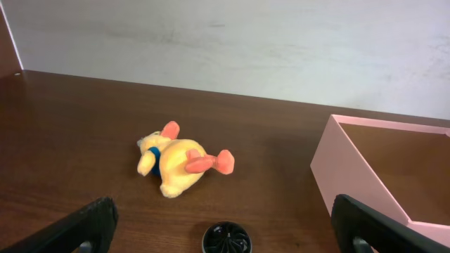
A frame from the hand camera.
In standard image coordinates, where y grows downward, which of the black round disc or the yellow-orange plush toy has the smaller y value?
the yellow-orange plush toy
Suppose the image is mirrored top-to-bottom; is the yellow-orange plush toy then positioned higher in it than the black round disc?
no
